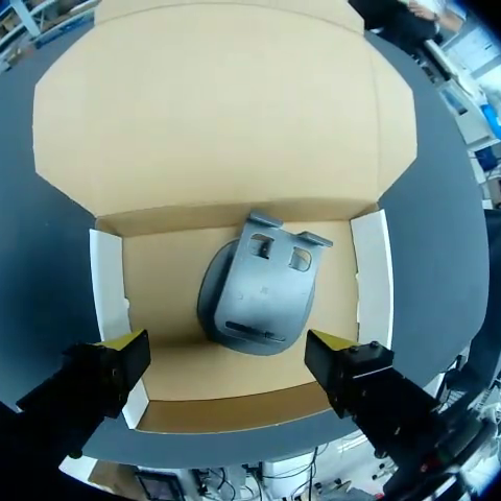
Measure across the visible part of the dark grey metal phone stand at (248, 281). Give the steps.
True size ≈ 7.9 cm
Edge pixels: (208, 268), (311, 303)
Size in the image = √((311 − 208)² + (303 − 268)²) = 109 px
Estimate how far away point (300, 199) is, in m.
0.131
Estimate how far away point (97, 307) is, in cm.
11.4
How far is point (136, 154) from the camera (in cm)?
10.5
